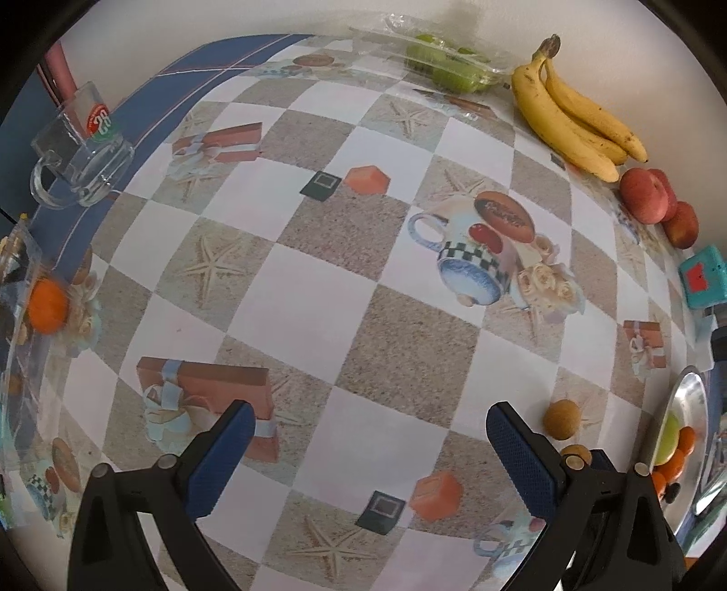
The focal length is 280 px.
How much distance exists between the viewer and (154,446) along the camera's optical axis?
11.8 cm

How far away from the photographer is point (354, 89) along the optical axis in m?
0.20

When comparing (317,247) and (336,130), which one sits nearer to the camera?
(317,247)

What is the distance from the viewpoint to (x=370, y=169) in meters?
0.18

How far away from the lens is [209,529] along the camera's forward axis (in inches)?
4.31

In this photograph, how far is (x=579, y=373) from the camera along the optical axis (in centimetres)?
15.4

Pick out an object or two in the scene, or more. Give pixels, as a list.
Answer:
- glass mug [84, 150]

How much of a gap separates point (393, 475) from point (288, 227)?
0.15 metres

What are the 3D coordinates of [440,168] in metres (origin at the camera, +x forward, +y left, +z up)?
(0.182, -0.054, 0.114)

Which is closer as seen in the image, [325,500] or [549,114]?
[325,500]

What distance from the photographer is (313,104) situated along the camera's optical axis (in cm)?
18.8

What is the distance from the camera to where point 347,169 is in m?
0.17

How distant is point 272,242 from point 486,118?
24.4 cm

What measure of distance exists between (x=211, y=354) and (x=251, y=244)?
6.9 centimetres

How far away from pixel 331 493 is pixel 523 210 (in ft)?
0.76

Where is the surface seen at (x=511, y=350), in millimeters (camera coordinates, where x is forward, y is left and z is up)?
(153, -87, -18)

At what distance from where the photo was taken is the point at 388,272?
158 mm
